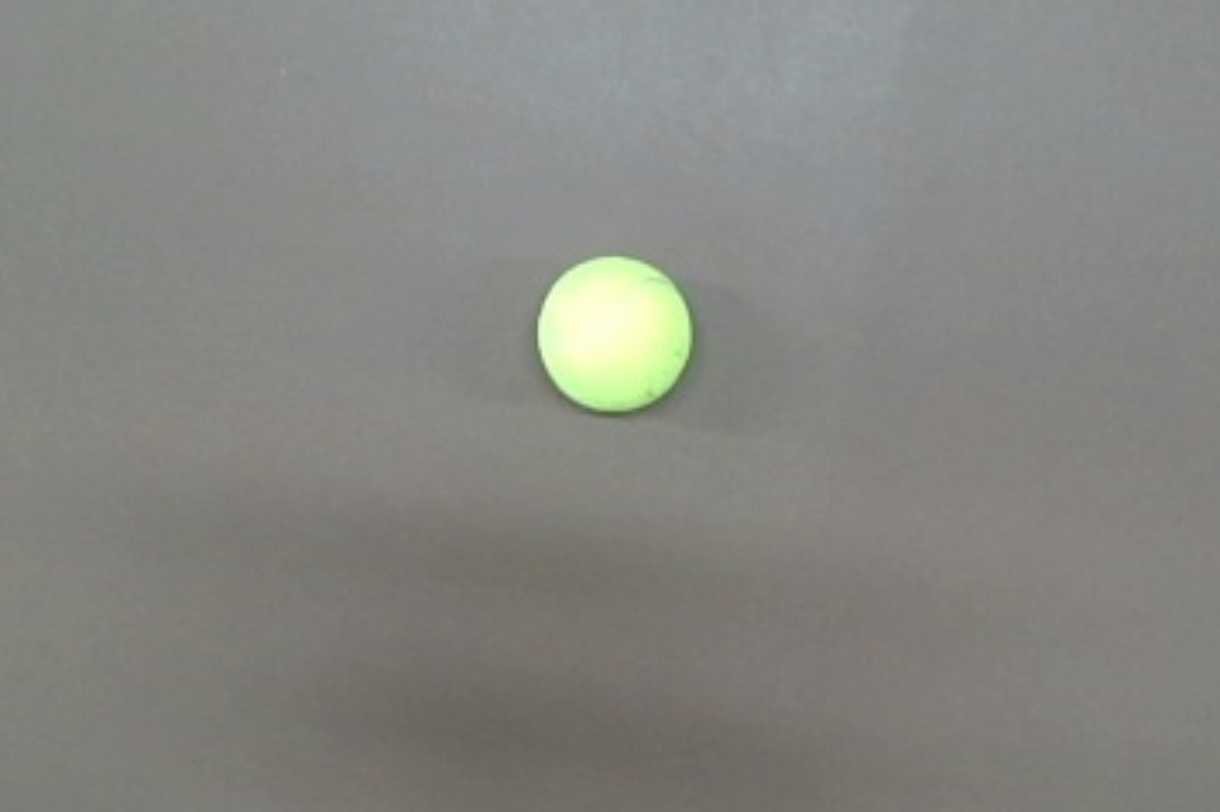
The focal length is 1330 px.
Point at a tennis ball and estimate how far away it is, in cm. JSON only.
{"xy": [611, 316], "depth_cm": 55.0}
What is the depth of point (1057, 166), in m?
0.583
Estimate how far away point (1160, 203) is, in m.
0.584
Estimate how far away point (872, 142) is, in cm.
58.4
